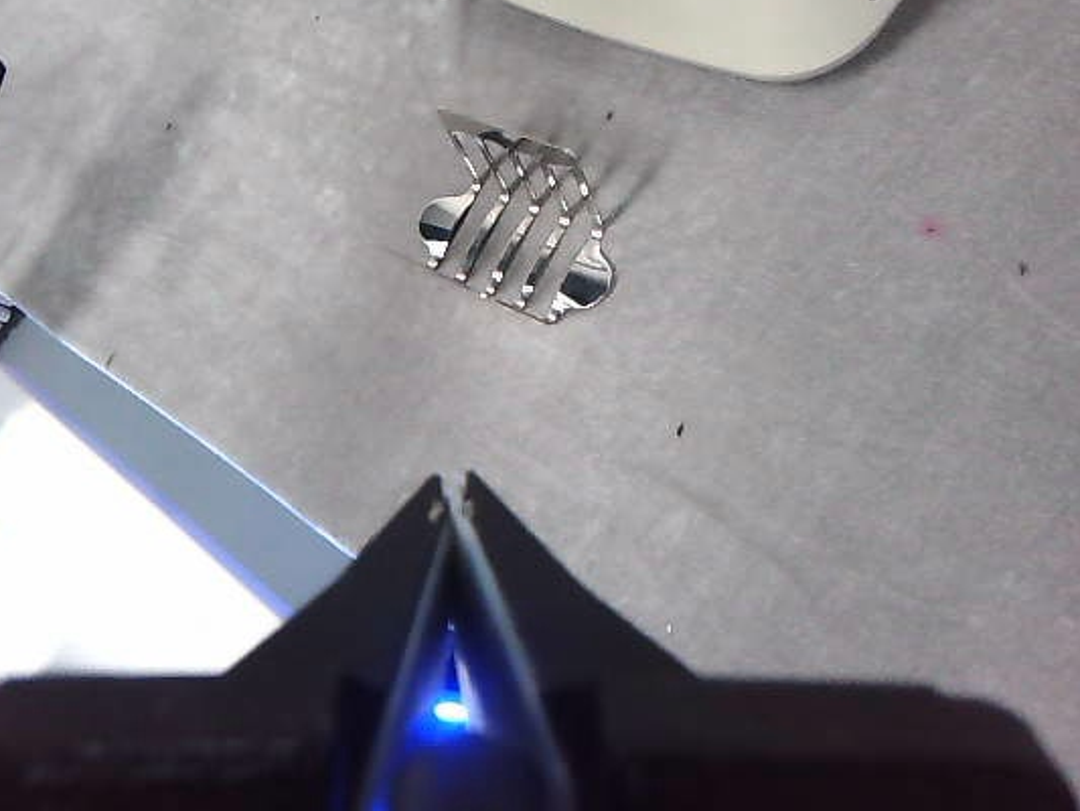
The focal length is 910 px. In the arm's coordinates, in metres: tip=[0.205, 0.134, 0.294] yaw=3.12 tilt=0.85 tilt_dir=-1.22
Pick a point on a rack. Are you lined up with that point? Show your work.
Rack: pixel (517, 226)
Spot straight below the gripper: (720, 661)
Offset right in the picture ≈ -0.079 m
Offset up in the picture ≈ 0.209 m
Picture right, in the arm's axes = (cos(yaw), sin(yaw)) = (cos(3.12), sin(3.12)) = (-1.000, 0.022)
Picture up, in the arm's axes = (-sin(yaw), cos(yaw)) = (-0.022, -1.000)
Move = offset right * picture right + offset up * picture up = -0.079 * (-1.000, 0.022) + 0.209 * (-0.022, -1.000) = (0.074, -0.211) m
New position = tip + move = (0.205, 0.134) + (0.074, -0.211) = (0.279, -0.077) m
Length of the move = sqrt(0.074^2 + (-0.211)^2) = 0.224 m
Lined up (within 0.02 m)? 0.224 >= 0.02, so no
